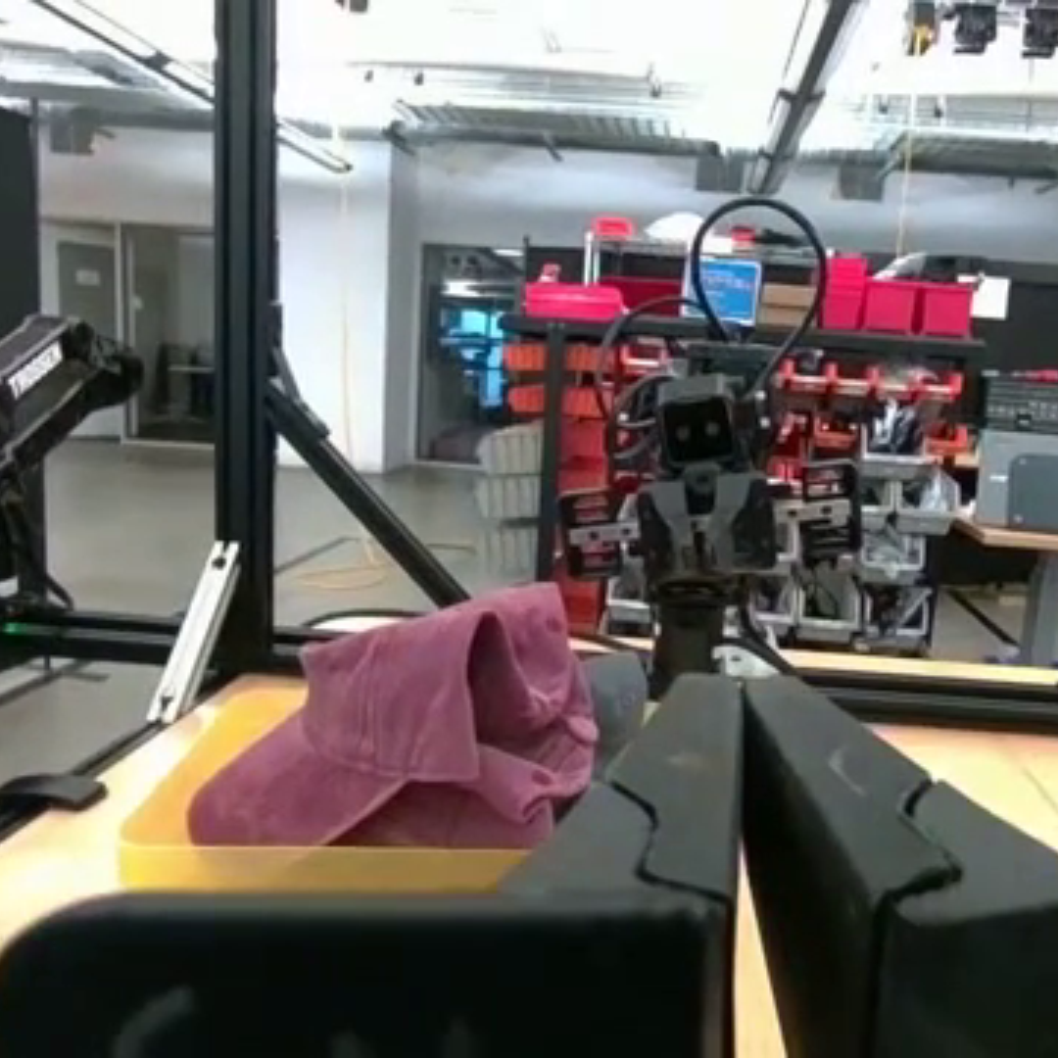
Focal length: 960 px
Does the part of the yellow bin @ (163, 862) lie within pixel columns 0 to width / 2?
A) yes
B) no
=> A
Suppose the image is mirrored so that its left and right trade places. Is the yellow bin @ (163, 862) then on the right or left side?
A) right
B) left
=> A
